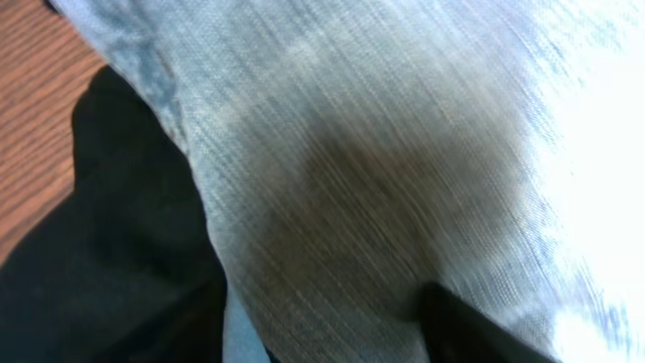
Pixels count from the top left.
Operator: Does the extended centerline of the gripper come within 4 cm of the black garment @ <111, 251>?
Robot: no
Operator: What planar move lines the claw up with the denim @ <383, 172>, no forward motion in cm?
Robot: right by 1.6 cm, then up by 3.9 cm
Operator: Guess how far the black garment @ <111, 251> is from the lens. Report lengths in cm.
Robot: about 13.3 cm
